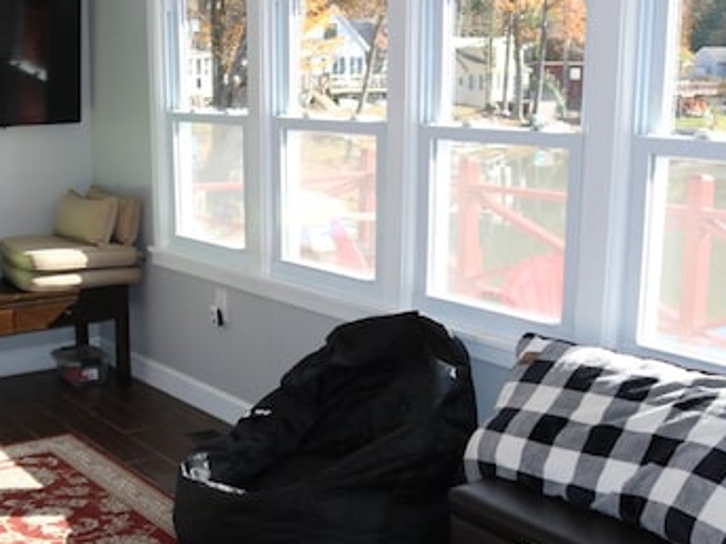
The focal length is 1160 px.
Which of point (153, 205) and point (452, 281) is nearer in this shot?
point (452, 281)

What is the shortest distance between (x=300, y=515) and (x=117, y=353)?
2.40 meters

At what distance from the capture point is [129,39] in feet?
17.5

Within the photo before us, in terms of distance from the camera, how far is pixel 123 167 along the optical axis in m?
5.53

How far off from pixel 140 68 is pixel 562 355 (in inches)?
115

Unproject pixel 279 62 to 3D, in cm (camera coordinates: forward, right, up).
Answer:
(450, -32, 81)

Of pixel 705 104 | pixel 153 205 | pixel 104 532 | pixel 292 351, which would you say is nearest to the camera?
pixel 705 104

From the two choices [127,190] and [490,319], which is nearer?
[490,319]

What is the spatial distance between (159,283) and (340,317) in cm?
142

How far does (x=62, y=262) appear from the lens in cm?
508

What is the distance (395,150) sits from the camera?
3.91 m

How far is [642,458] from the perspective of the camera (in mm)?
2678

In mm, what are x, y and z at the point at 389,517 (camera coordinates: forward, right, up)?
(3224, 74, -689)

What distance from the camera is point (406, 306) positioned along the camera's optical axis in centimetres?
397

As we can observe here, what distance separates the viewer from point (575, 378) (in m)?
2.98

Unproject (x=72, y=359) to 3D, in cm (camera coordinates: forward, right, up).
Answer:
(539, -137, -41)

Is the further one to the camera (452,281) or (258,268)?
(258,268)

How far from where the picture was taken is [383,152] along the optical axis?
400 cm

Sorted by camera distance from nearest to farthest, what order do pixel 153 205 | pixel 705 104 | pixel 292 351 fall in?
pixel 705 104
pixel 292 351
pixel 153 205

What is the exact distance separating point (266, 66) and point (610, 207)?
1.78 meters

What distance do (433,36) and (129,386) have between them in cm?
241

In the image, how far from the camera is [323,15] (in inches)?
169

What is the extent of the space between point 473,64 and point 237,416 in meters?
1.89
